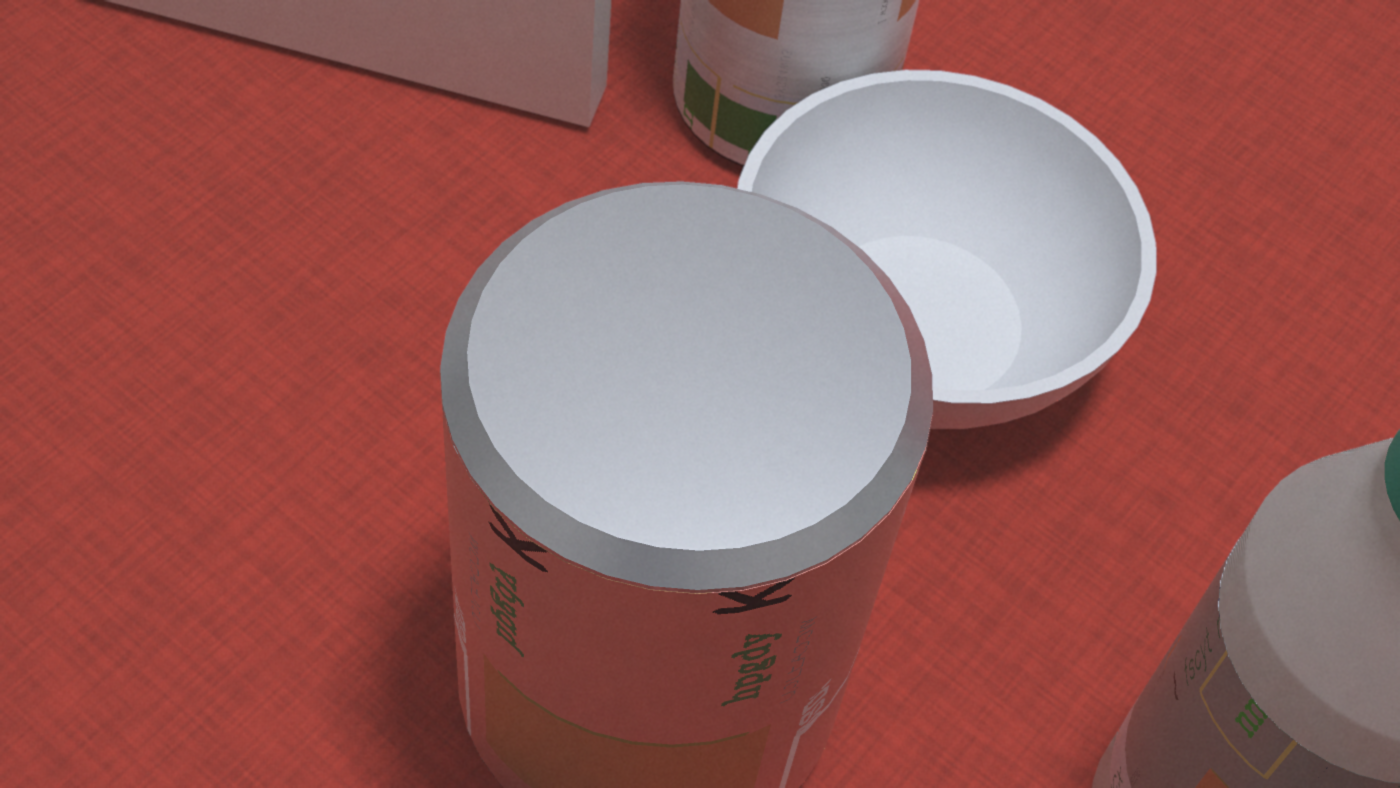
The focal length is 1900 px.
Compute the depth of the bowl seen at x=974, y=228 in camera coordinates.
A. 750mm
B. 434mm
B

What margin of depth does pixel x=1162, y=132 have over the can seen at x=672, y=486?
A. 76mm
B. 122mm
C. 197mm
C

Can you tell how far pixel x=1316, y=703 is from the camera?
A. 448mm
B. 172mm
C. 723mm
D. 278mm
D

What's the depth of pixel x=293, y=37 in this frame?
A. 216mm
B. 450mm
B

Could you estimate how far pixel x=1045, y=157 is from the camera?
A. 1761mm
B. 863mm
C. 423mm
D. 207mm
C

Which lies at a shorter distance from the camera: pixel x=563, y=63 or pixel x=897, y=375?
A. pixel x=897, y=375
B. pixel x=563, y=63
A

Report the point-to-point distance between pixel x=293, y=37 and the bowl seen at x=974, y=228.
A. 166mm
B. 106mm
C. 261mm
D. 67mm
A

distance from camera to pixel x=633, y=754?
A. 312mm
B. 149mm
A

